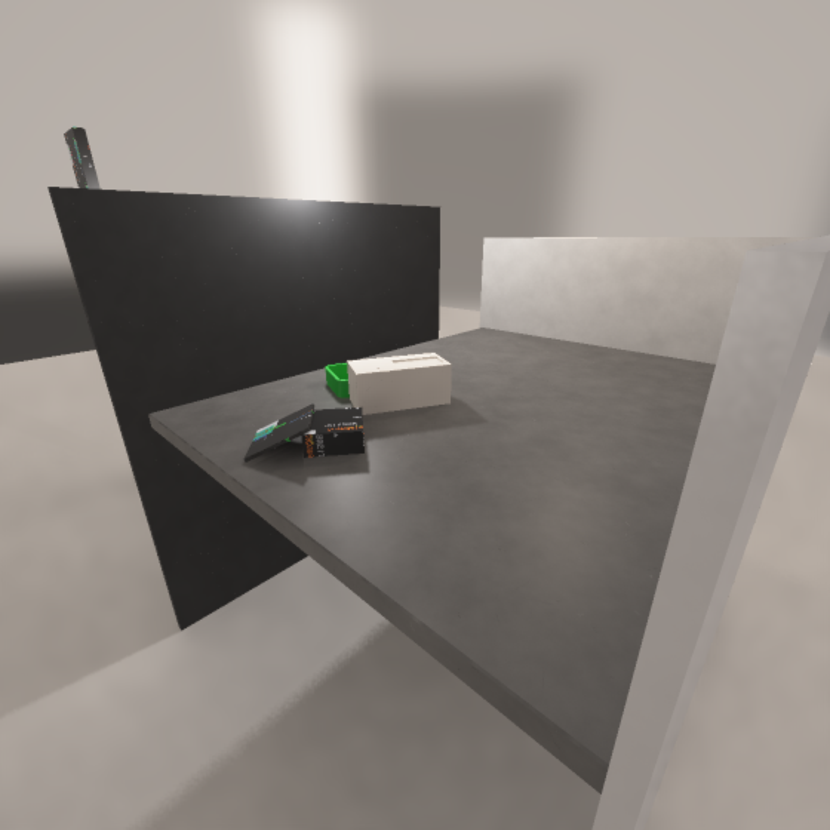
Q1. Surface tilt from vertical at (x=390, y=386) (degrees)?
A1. 0

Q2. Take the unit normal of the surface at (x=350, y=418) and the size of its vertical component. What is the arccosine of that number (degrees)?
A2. 0

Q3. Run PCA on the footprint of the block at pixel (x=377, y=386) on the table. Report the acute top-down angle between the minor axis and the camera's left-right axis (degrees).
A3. 72

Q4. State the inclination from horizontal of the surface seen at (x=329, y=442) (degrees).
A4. 90

